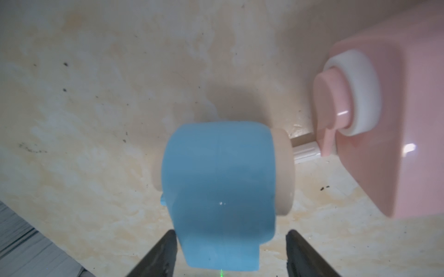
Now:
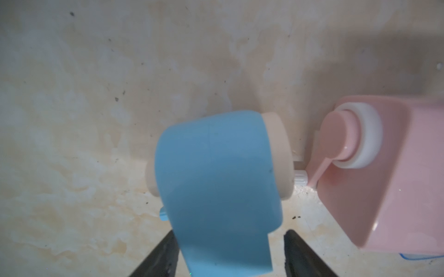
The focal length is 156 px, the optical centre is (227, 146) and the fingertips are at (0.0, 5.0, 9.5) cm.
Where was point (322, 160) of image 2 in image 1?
[324, 131]
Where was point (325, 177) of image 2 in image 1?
[341, 140]
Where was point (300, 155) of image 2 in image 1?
[305, 127]
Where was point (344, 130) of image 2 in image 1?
[331, 97]
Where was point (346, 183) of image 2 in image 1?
[361, 147]
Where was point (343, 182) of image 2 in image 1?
[359, 145]
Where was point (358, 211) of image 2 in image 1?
[377, 180]
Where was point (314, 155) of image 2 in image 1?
[319, 124]
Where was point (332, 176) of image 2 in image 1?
[347, 139]
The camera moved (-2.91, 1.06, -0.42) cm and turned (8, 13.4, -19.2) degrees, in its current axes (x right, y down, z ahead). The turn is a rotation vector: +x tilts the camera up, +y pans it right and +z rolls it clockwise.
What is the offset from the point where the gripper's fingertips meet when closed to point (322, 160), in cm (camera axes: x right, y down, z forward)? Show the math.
In image 1: (324, 131)
Lens distortion: small
Without the rotation = (324, 131) rotated by (-8, -13.4, 19.2) degrees = (276, 177)
Disparity in x = 276 - 322 = -46 px
Pixels from centre = 276 - 227 = 49 px
Depth = (focal length * move right - pixels from centre * move ahead) / disparity = (156 * (-2.91) - 49 * (-0.42)) / (-46) = (-453.96 - (-20.58)) / (-46) = -433.38 / (-46) = 9.4 cm
Right of the camera = (x - centre x) * depth / focal length = (322 - 227) * 9.4 / 156 = 5.7 cm
Down from the camera = (y - centre y) * depth / focal length = (160 - 146) * 9.4 / 156 = 0.8 cm
Offset = (right, down, depth) - fingertips = (5.7, 0.8, 9.4) - (0.0, 5.0, 9.5) = (5.7, -4.2, -0.1) cm
Would closing now pinch that exact spot? no
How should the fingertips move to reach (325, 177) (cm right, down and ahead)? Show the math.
In image 1: (341, 140)
Lens distortion: small
Without the rotation = (341, 140) rotated by (-8, -13.4, 19.2) degrees = (287, 189)
Disparity in x = 287 - 325 = -38 px
Pixels from centre = 287 - 227 = 60 px
Depth = (focal length * move right - pixels from centre * move ahead) / disparity = (156 * (-2.91) - 60 * (-0.42)) / (-38) = (-453.96 - (-25.2)) / (-38) = -428.76 / (-38) = 11.3 cm
Right of the camera = (x - centre x) * depth / focal length = (325 - 227) * 11.3 / 156 = 7.1 cm
Down from the camera = (y - centre y) * depth / focal length = (177 - 146) * 11.3 / 156 = 2.2 cm
Offset = (right, down, depth) - fingertips = (7.1, 2.2, 11.3) - (0.0, 5.0, 9.5) = (7.1, -2.8, 1.8) cm
Would closing now pinch that exact spot? no
